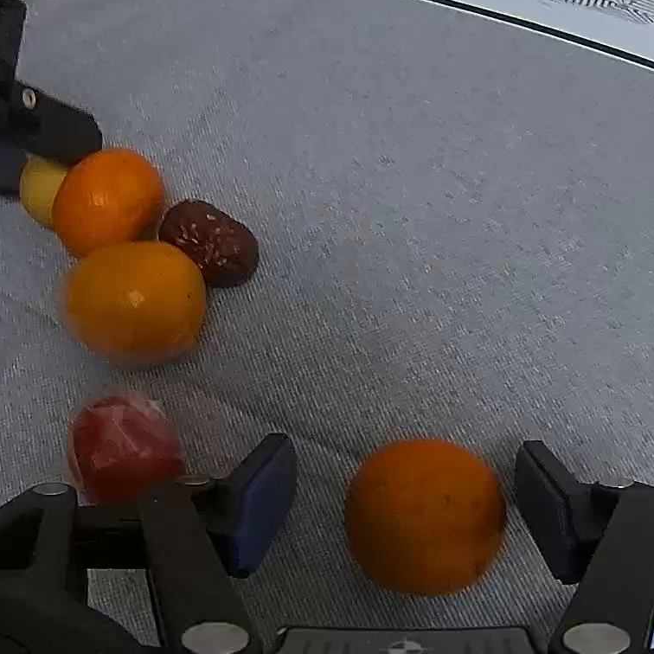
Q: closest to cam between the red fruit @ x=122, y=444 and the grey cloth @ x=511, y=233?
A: The red fruit
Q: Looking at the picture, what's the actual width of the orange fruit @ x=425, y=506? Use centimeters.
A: 3.7 centimeters
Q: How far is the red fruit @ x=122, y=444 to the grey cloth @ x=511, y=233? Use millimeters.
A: 136 millimeters
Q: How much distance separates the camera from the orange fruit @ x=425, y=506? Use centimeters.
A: 13.8 centimeters
